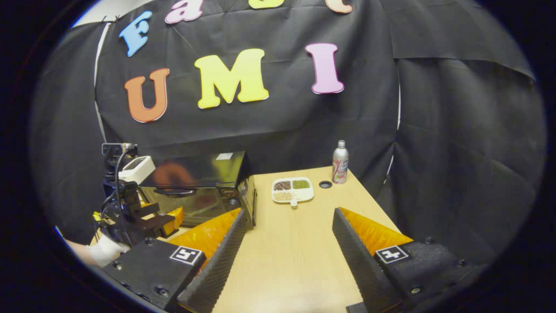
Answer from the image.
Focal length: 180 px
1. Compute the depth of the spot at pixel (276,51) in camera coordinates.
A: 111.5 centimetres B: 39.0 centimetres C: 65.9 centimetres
C
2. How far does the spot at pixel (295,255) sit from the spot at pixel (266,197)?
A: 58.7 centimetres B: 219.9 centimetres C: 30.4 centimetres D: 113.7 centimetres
C
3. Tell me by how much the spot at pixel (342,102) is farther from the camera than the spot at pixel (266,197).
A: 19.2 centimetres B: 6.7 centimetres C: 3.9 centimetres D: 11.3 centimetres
D
